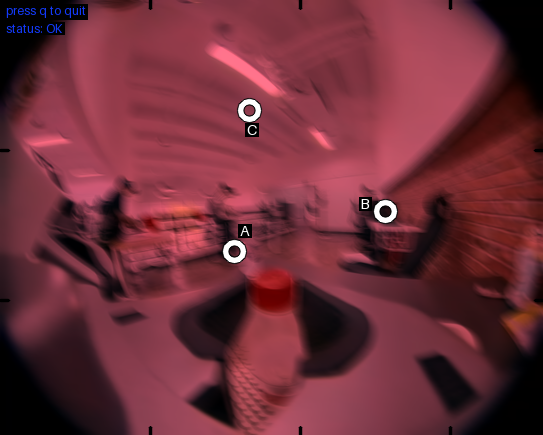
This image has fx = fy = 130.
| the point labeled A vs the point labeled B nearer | The point labeled B. |
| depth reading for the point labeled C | 2.58 m. |
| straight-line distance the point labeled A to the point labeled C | 3.63 m. |
